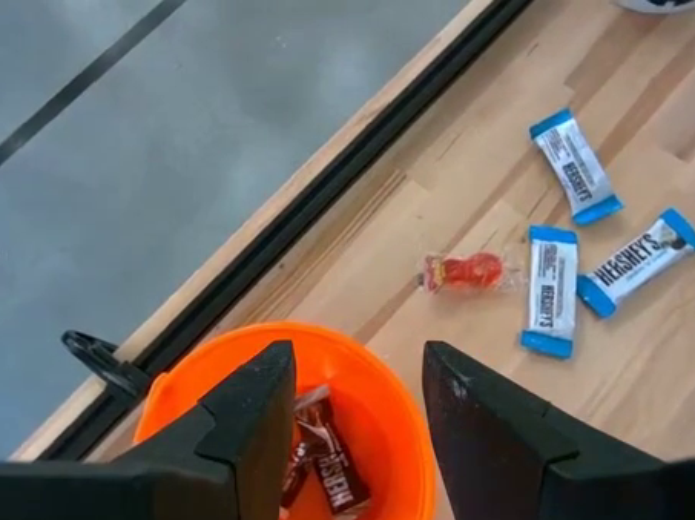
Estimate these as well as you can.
Where does the orange cup sit laterally compared with the fingertips, in inches? Answer: right 0.7 inches
In the gripper frame, where vertically is the orange cup compared with the gripper's line of pointing, in inches? Answer: down 3.6 inches
how much further does the gripper need to advance to be level with the orange cup
I need it in inches. Answer: 4.6 inches
